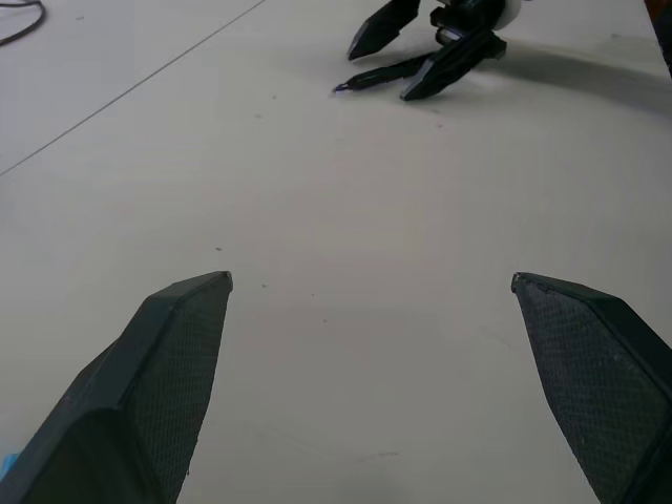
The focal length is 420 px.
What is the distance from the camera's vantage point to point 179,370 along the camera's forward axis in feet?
0.231

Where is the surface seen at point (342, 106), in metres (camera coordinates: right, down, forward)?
(0.003, -0.100, 0.282)

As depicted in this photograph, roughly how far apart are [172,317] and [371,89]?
0.268 m

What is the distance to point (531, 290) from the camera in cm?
9.4

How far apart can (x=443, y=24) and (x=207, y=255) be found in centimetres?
26.4

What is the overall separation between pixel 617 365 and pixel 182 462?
0.074 m

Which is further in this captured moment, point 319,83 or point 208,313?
point 319,83

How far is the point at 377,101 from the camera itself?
0.288m

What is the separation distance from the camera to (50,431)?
0.054 meters

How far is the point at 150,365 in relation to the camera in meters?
0.062

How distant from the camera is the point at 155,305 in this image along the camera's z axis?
0.073 m

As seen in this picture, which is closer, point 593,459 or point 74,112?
point 593,459

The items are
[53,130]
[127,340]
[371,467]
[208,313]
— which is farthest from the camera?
[53,130]

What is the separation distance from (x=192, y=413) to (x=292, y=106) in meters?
0.241

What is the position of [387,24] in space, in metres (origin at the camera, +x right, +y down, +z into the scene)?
(0.039, -0.179, 0.322)

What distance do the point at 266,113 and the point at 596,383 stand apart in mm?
250

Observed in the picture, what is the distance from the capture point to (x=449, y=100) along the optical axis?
29.3 centimetres

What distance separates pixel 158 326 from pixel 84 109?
0.270 meters

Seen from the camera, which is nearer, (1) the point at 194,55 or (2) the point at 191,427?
(2) the point at 191,427

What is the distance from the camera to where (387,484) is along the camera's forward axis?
0.409ft

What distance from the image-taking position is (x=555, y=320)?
8.4 cm

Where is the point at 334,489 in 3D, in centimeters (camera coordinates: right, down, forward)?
(-0.1, 6.9, 11.9)

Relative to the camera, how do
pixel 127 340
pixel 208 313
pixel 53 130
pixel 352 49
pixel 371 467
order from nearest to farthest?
pixel 127 340 → pixel 208 313 → pixel 371 467 → pixel 53 130 → pixel 352 49
